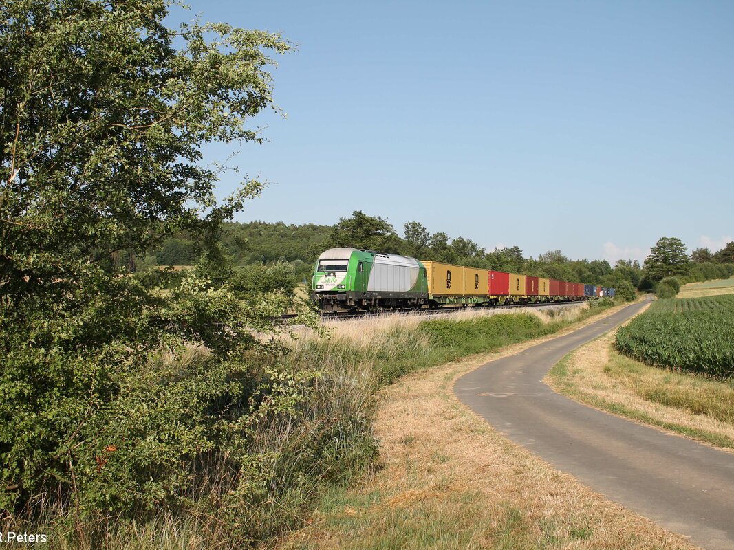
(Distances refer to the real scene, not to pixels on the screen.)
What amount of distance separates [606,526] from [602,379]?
497 inches

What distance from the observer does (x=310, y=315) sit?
6.74 meters

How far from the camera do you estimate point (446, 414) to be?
11771 mm

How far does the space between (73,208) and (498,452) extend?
259 inches

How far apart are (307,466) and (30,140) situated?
17.4ft

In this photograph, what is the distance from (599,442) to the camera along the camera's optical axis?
924cm

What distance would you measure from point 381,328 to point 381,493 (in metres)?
12.2

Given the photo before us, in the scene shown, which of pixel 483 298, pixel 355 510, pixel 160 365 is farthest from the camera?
pixel 483 298

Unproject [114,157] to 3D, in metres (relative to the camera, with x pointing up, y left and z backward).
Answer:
(1.13, 2.44, -5.73)

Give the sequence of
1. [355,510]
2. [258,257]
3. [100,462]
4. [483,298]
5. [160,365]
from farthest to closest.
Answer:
[258,257]
[483,298]
[160,365]
[355,510]
[100,462]

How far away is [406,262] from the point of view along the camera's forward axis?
1295 inches

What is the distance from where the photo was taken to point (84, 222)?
569cm

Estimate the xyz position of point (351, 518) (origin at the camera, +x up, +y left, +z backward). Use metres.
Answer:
(-2.74, 0.18, -6.62)

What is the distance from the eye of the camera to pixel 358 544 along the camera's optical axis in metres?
5.69

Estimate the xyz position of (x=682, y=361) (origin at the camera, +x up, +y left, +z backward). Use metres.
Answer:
(-2.85, -10.42, -19.14)

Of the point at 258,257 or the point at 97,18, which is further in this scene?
the point at 258,257

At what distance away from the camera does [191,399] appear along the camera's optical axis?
5.79m

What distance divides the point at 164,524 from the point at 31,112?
13.8 feet

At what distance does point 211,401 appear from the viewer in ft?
28.4

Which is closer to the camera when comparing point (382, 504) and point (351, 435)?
point (382, 504)

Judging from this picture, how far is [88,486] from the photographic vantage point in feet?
17.1

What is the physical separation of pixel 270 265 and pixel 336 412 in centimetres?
3284

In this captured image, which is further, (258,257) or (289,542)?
(258,257)
